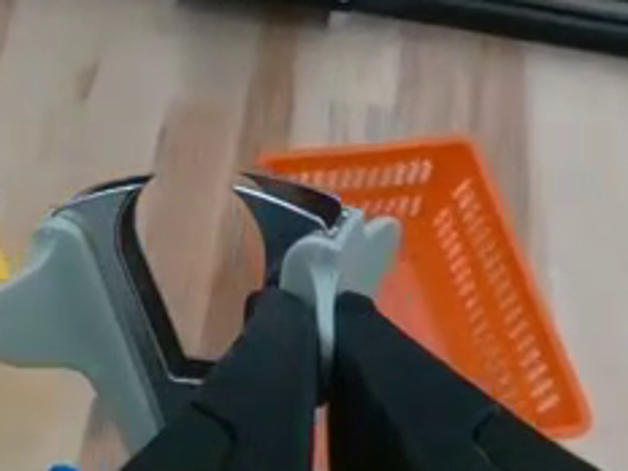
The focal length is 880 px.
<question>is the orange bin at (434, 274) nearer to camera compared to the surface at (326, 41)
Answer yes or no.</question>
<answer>Yes.</answer>
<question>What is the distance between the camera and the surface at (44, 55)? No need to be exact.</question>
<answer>50cm.</answer>
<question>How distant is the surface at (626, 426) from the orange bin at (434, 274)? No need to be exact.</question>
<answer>That's roughly 11cm.</answer>
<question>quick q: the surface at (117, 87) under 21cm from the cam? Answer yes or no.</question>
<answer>No.</answer>
